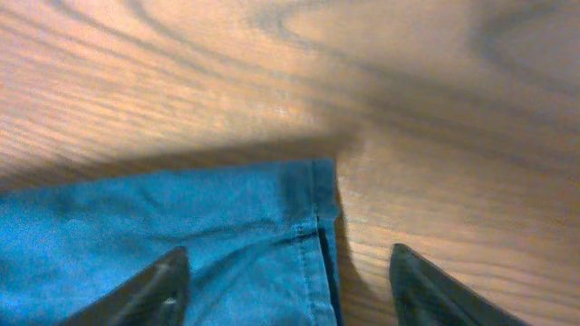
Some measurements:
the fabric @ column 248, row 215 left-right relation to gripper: Left
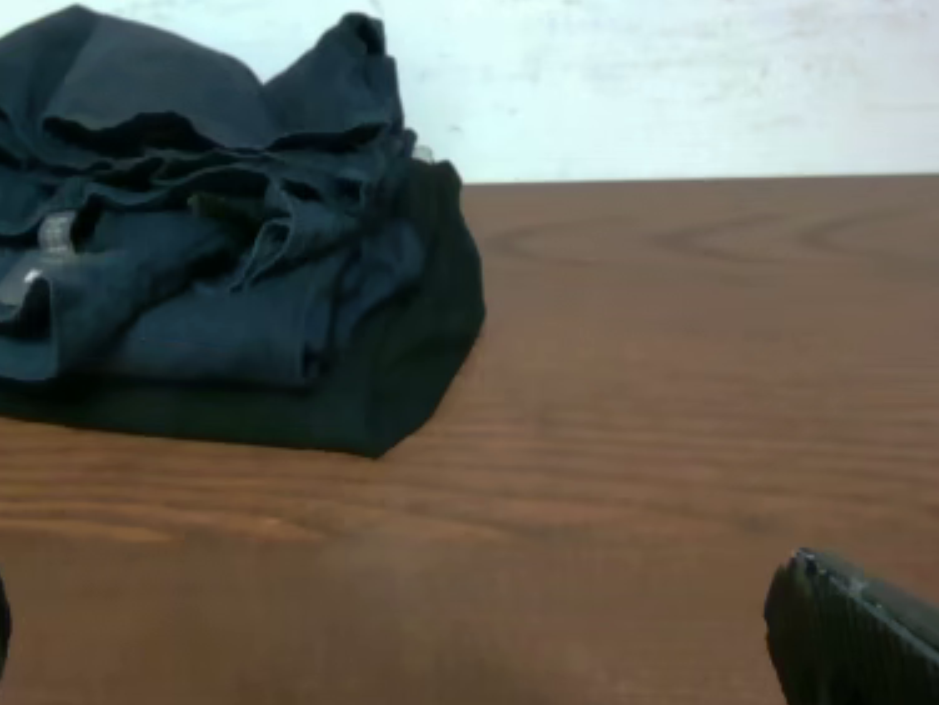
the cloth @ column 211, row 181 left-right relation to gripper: Left
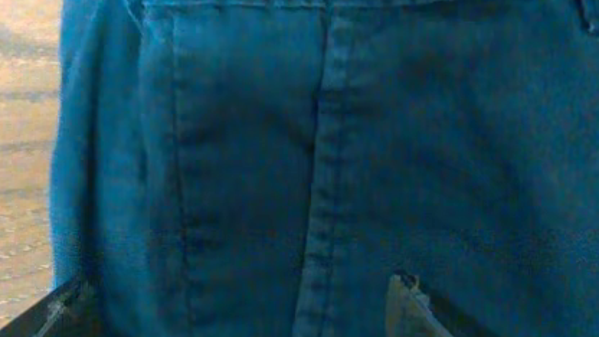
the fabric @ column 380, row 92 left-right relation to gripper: Right
